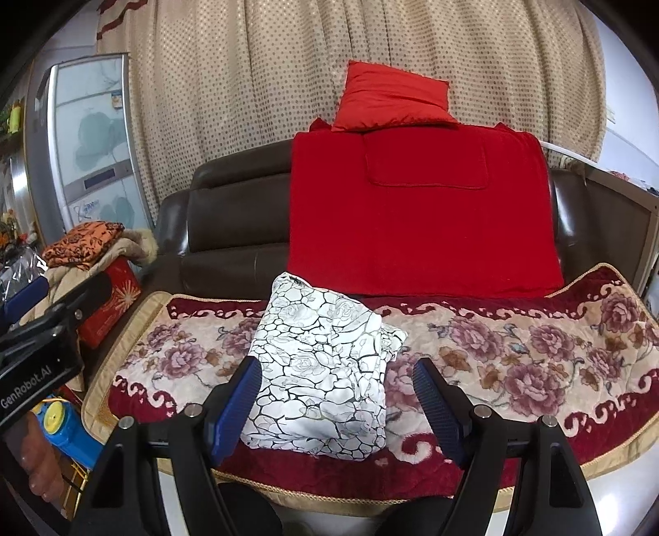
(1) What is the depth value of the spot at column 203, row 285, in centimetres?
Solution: 78.1 centimetres
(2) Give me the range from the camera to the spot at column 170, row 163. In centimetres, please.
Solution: 89.7 centimetres
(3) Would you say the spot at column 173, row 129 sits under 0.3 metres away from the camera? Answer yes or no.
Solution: no
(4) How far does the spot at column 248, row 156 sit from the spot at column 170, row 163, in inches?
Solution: 19.3 inches
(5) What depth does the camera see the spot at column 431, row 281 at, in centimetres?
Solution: 62.8 centimetres
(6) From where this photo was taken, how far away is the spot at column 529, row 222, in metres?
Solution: 0.566 metres
